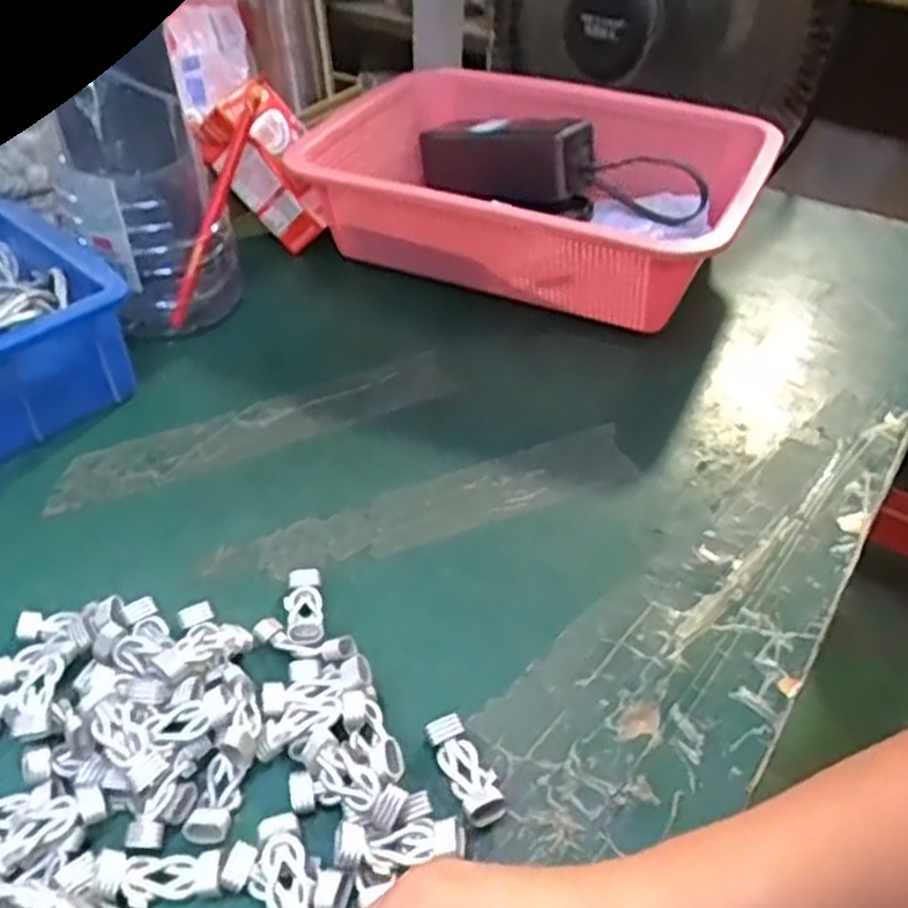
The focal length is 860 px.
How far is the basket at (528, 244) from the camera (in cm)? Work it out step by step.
Opposite edges: (307, 131), (732, 235)
Actual size ≈ 31.5 cm
Apparent size = √((732 − 307)² + (235 − 131)²) = 438 px
Depth = focal length × actual size ÷ apparent size = 860 × 31.5 ÷ 438 = 61.8 cm
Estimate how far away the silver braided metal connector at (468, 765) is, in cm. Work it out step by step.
Opposite edges: (438, 717), (495, 821)
Actual size ≈ 4.5 cm
Apparent size = √((495 − 438)² + (821 − 717)²) = 119 px
Depth = focal length × actual size ÷ apparent size = 860 × 4.5 ÷ 119 = 32.5 cm
